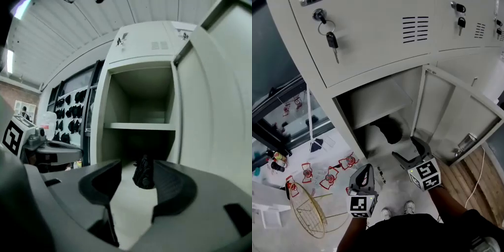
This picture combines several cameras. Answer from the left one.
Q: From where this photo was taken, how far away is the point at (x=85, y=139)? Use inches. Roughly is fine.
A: 47 inches.
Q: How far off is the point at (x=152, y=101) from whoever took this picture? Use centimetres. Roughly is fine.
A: 56 centimetres.
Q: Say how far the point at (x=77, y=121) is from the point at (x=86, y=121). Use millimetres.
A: 360 millimetres.
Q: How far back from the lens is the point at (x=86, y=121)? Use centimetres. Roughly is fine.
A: 122 centimetres.
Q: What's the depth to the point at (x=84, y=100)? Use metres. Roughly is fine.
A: 1.42 metres.
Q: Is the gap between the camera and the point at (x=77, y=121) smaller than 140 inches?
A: Yep.
